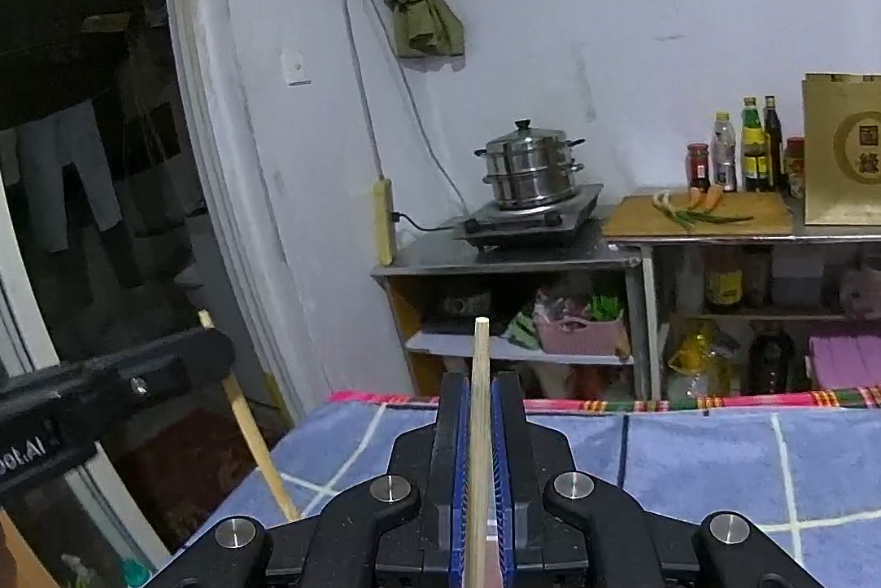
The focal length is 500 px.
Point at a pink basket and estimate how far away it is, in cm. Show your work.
Location: (569, 335)
Edges: (539, 338), (624, 334)
Apparent size = sqrt((624 - 539)**2 + (338 - 334)**2) = 85 px
True size ~ 21.8 cm
Depth = focal length * true size / apparent size = 500 * 21.8 / 85 = 128.2 cm
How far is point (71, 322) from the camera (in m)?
2.230
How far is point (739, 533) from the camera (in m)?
0.061
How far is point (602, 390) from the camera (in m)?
1.374
